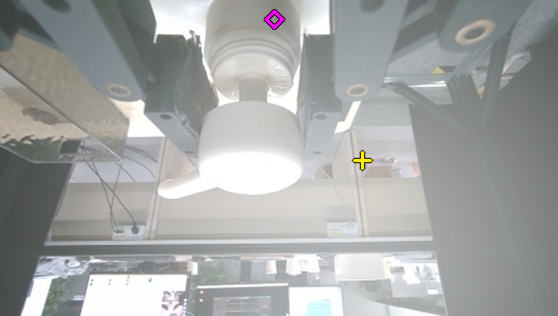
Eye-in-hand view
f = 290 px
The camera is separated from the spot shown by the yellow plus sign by 2.31 m.
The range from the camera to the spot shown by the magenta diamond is 0.08 m.
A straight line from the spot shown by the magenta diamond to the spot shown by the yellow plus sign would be 2.32 m long.
